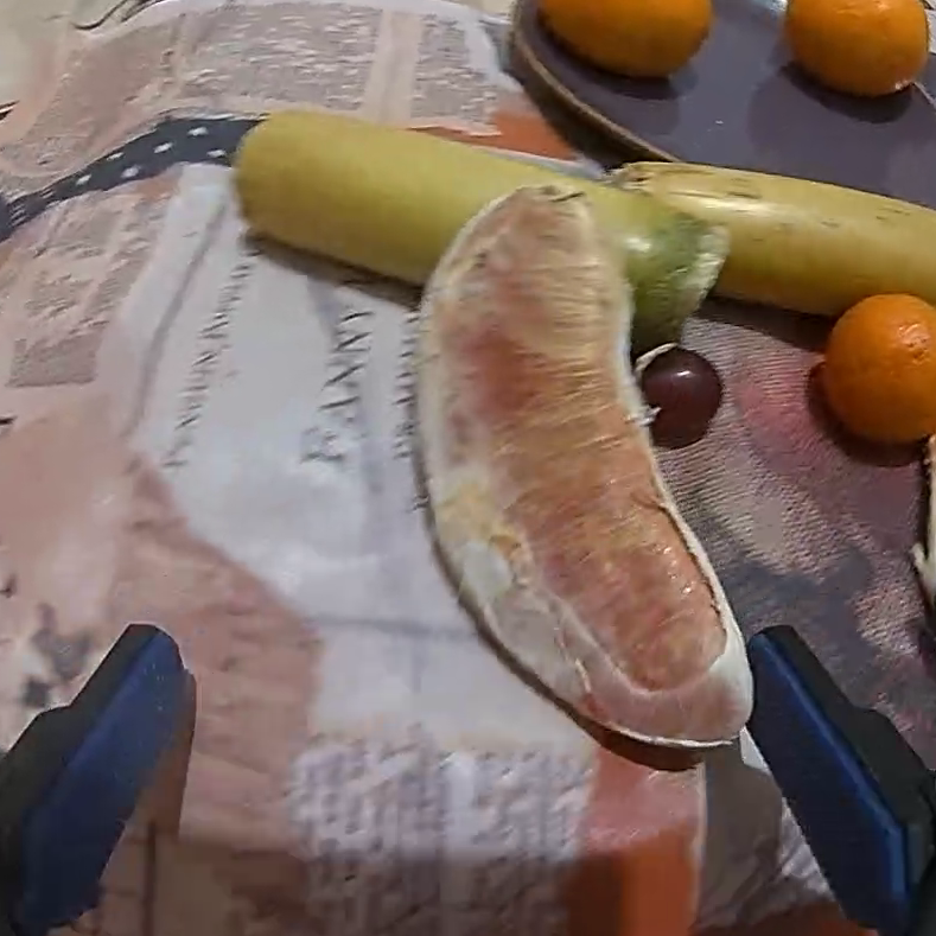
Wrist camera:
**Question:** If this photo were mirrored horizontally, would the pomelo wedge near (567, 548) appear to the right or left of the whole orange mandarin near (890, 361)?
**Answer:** right

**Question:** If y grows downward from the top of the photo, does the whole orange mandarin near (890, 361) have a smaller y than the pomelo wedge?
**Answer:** yes

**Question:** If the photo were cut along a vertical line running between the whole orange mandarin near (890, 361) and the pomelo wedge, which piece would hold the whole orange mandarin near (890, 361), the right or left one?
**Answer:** right

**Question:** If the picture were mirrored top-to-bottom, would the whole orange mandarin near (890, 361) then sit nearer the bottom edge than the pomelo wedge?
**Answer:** yes

